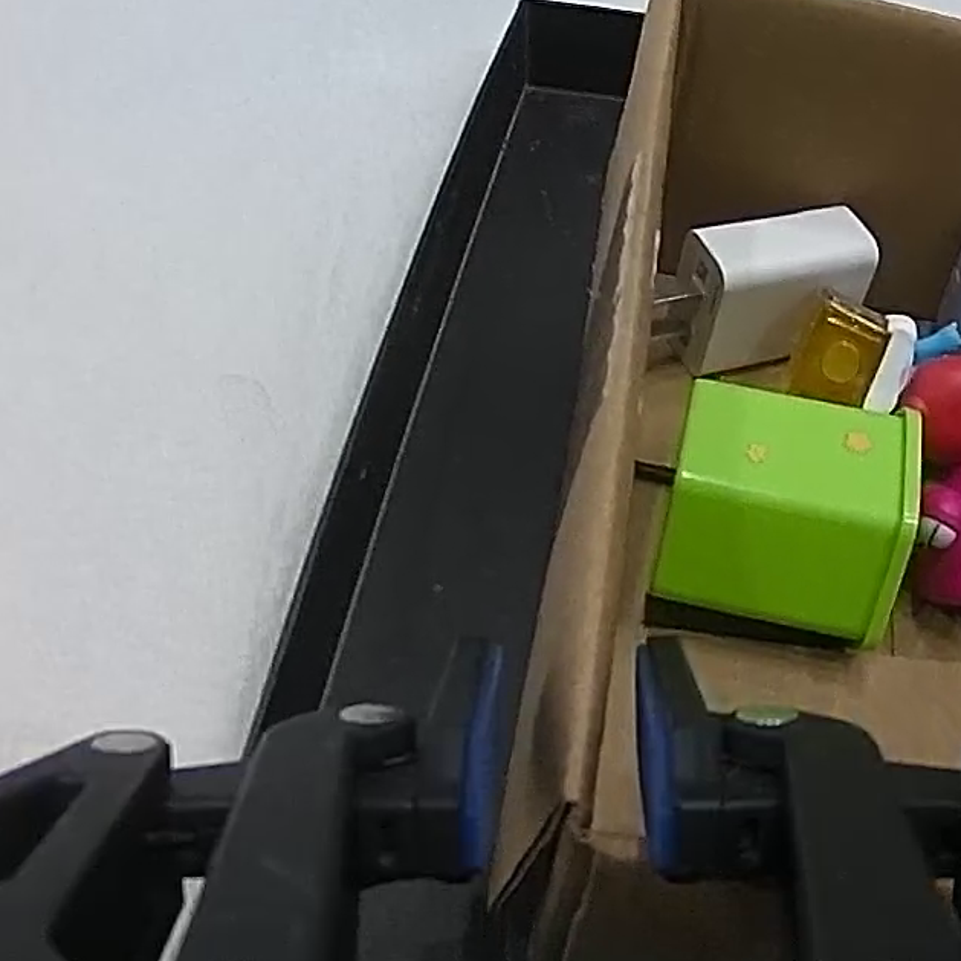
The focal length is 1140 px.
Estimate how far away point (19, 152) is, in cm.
31.0
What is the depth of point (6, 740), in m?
0.205
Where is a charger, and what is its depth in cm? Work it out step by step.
Position in the image: (773, 294)
Opposite edges: (767, 217), (789, 353)
Span in pixels = √((789 − 767)² + (353 − 217)²) = 138 px
True span ≈ 3.0 cm
Distance from the camera = focal length × true span ÷ span in pixels = 1140 × 3.0 ÷ 138 = 24.8 cm
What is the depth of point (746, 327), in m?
0.237
